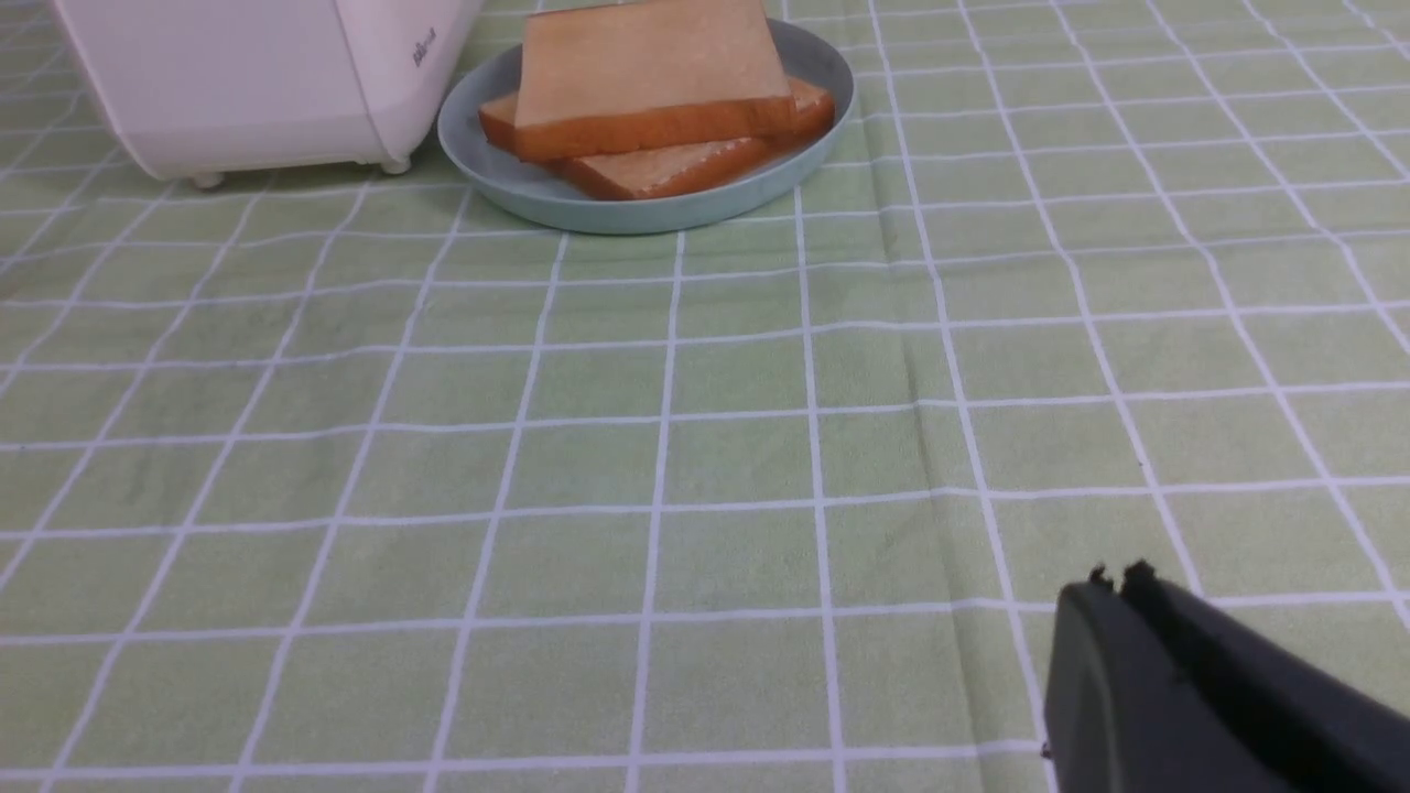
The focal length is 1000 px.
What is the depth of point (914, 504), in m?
0.289
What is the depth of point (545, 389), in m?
0.341
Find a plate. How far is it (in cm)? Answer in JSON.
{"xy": [525, 191], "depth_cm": 43.3}
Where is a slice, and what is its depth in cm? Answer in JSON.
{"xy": [653, 75], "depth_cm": 44.0}
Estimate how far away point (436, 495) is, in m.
0.308
